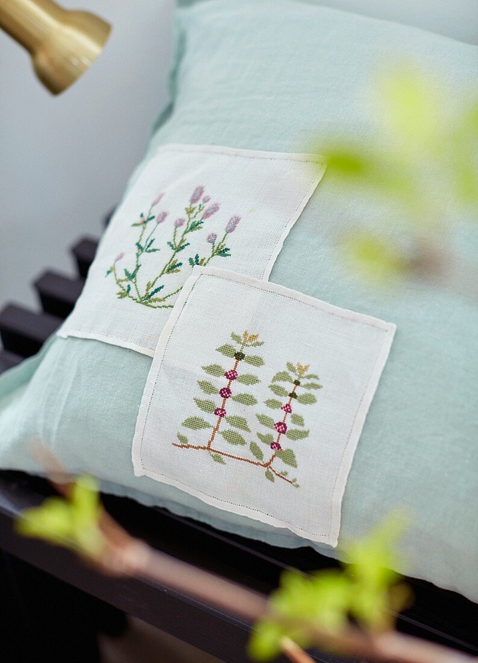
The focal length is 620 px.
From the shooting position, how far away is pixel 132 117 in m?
1.12

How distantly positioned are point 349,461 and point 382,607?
0.15 metres

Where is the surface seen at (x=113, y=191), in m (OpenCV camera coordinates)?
(-0.25, -0.28, 1.24)

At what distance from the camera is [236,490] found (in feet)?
1.92

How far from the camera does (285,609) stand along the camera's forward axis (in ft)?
1.18

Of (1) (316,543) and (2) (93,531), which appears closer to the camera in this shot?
(2) (93,531)

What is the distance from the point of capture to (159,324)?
0.61 meters

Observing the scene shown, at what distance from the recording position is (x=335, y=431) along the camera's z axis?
54 cm

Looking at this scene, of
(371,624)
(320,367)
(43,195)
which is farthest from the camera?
(43,195)

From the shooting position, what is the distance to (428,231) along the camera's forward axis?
0.57 metres

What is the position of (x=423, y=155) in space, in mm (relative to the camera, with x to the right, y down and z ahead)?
(176, -167, 591)

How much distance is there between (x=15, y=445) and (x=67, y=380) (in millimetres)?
102

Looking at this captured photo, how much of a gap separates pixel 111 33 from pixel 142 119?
0.48 feet

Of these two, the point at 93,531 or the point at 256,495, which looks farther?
the point at 256,495

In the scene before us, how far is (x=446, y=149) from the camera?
52 cm

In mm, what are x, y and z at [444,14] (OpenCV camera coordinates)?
(261, -402, 788)

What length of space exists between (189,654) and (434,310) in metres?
0.81

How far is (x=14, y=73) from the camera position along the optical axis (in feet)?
3.66

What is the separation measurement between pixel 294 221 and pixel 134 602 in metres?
0.44

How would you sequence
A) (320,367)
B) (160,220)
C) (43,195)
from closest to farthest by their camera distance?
1. (320,367)
2. (160,220)
3. (43,195)

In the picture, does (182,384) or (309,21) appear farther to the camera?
(309,21)

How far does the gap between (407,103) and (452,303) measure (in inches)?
12.9

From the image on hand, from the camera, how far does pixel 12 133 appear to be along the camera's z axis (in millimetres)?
1188
